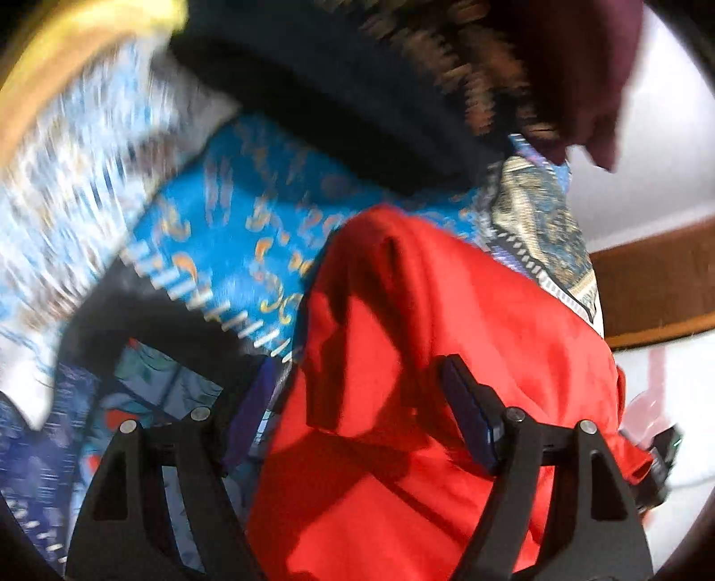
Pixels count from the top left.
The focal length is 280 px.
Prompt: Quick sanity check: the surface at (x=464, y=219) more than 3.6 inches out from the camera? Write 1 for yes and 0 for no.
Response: 1

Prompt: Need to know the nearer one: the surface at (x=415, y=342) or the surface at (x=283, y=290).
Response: the surface at (x=415, y=342)

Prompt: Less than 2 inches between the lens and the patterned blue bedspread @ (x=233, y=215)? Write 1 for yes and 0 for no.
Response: 0

